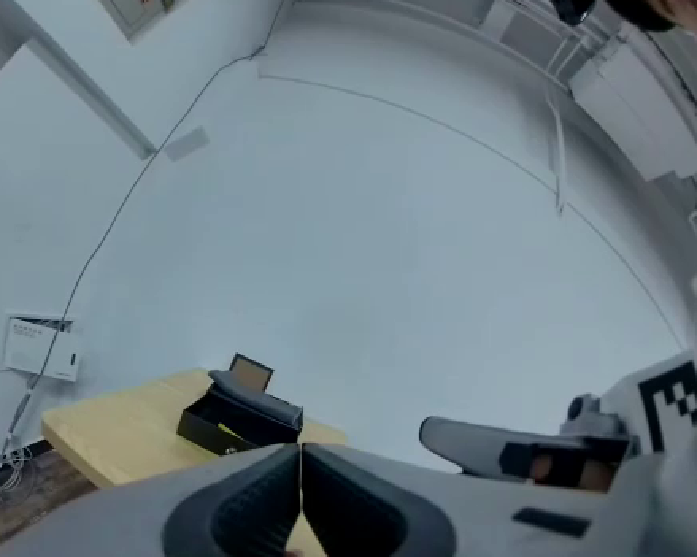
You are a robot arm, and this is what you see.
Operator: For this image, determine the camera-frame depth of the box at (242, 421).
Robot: ~44.4 centimetres
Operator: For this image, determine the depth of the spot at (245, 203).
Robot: ~86.4 centimetres
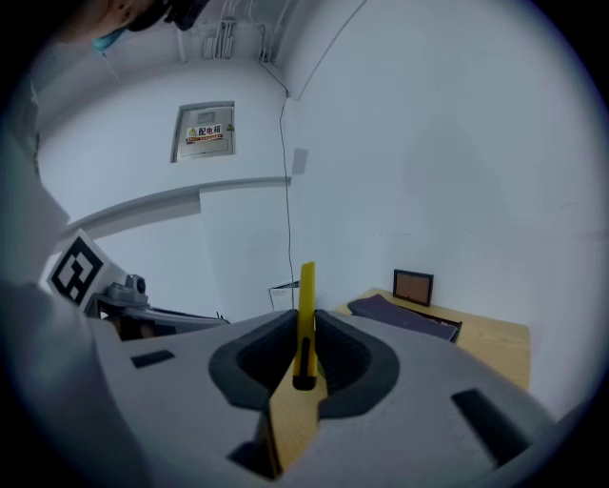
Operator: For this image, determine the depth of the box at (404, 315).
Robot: ~28.0 centimetres
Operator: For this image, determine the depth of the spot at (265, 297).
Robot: ~99.5 centimetres
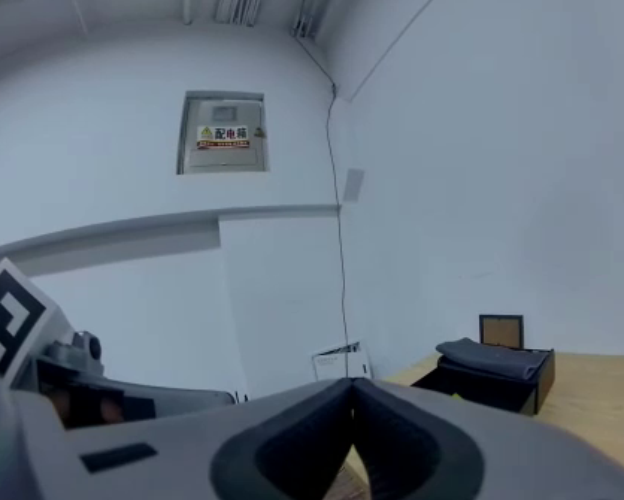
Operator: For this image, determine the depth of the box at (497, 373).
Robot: ~30.6 centimetres
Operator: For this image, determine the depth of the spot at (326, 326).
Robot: ~115.8 centimetres
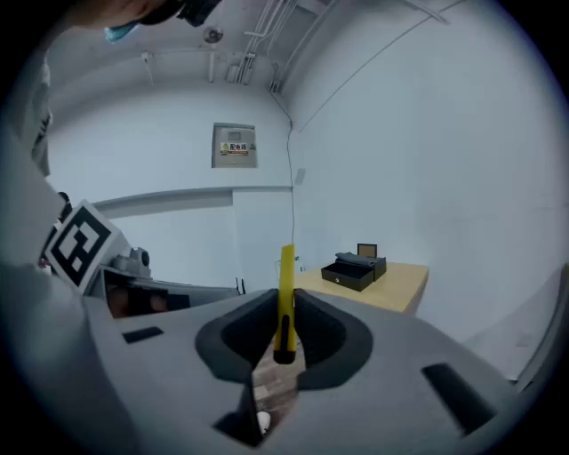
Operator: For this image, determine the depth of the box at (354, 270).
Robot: ~63.6 centimetres
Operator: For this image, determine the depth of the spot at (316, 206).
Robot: ~130.3 centimetres
